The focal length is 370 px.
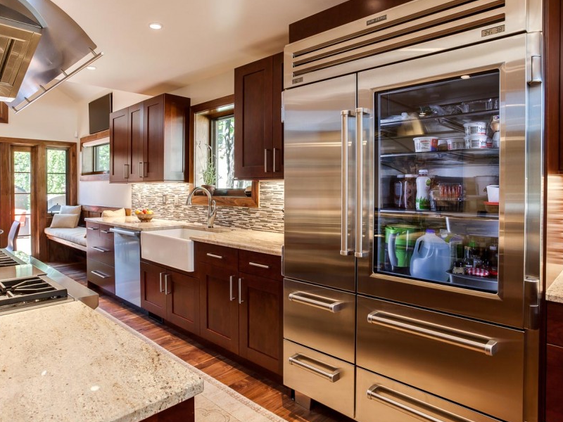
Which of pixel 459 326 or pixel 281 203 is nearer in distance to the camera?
pixel 459 326

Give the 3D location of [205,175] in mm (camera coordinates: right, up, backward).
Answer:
(-820, 381, -3951)

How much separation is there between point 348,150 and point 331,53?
56 cm

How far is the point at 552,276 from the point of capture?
5.34 feet

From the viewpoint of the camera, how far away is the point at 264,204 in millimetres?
3382

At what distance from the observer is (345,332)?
202 cm

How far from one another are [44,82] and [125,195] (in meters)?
3.95

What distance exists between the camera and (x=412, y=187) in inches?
75.5

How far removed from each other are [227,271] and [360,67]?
1640 millimetres

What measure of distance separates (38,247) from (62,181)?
1.24m

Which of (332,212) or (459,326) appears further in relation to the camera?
(332,212)

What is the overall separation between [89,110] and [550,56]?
6.62m

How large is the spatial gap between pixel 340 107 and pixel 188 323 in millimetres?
2166

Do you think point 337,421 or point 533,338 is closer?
point 533,338

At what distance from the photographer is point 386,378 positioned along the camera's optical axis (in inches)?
73.9

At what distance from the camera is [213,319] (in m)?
2.89

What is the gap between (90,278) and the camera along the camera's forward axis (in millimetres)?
4664

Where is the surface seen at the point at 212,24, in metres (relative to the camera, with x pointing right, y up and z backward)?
(-0.49, 1.31, -2.57)

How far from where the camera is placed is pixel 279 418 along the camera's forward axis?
2143 millimetres

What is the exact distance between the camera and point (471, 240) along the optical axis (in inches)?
68.6

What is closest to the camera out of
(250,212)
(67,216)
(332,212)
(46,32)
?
(46,32)

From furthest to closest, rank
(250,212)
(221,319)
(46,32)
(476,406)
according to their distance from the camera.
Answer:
(250,212), (221,319), (476,406), (46,32)

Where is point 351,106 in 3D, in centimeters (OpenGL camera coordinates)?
(36, 54, -195)
